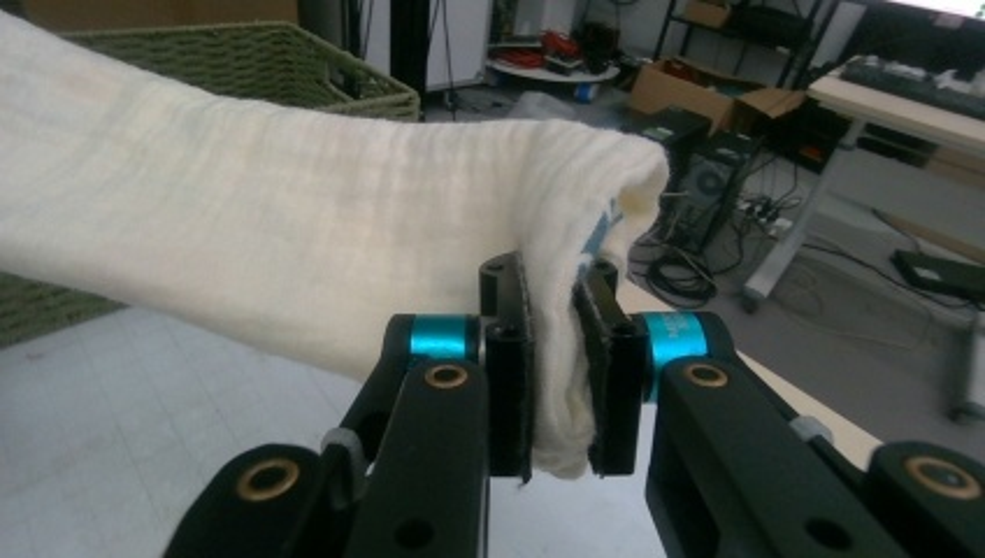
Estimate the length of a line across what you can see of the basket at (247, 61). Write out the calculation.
Physical span ≈ 29.9 cm
Edges: (95, 32), (402, 83)
Apparent span = √((402 - 95)² + (83 - 32)²) = 311 px
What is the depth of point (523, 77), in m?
2.893
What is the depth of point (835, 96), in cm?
110.5
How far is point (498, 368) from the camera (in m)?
0.078
